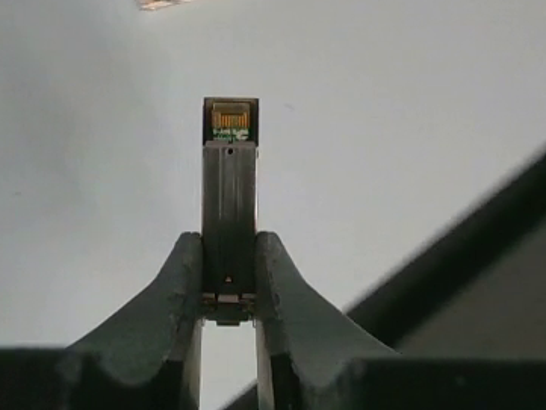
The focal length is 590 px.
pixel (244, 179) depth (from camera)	0.14 meters
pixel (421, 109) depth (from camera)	0.28 meters
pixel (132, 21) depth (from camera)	0.22 meters
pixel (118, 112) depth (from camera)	0.23 meters
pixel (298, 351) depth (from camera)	0.08 meters
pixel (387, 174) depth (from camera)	0.28 meters
